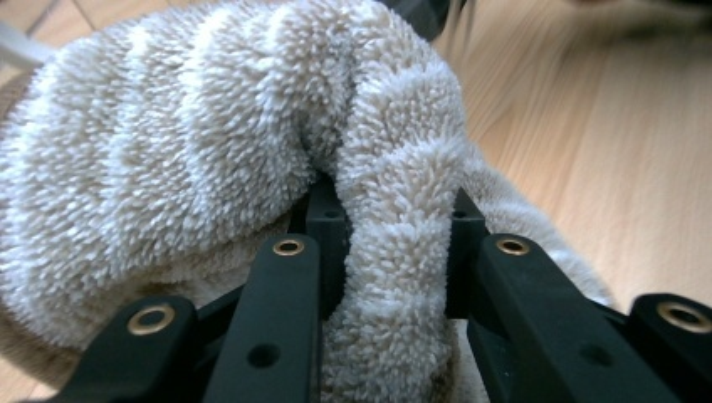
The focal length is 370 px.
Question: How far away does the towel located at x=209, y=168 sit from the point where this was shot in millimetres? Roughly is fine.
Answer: about 84 mm

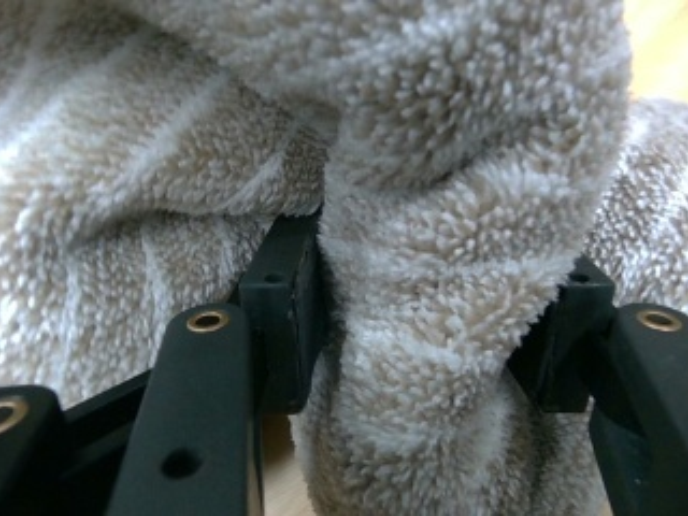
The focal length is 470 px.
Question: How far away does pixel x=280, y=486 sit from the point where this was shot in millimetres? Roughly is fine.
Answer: about 91 mm

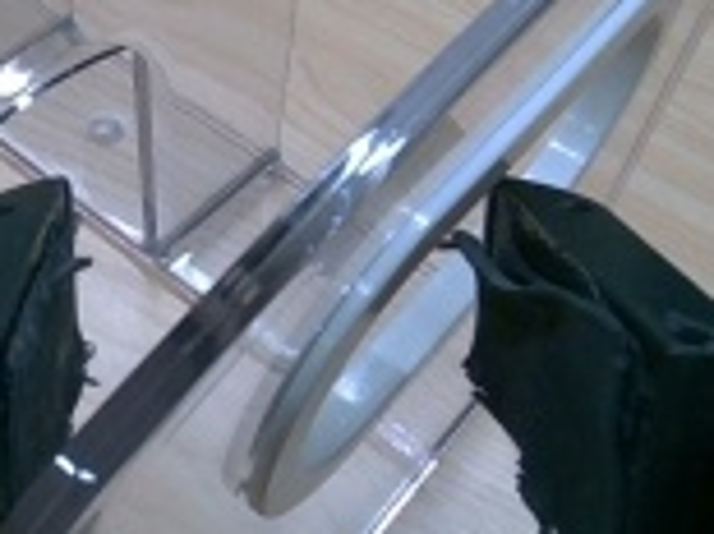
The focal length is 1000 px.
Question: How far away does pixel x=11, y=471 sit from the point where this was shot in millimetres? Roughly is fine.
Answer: about 71 mm

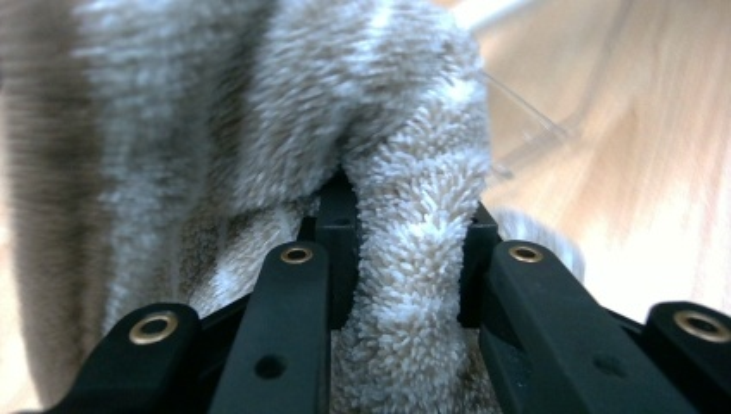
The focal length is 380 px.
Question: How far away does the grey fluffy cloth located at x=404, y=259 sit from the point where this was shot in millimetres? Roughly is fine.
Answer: about 77 mm

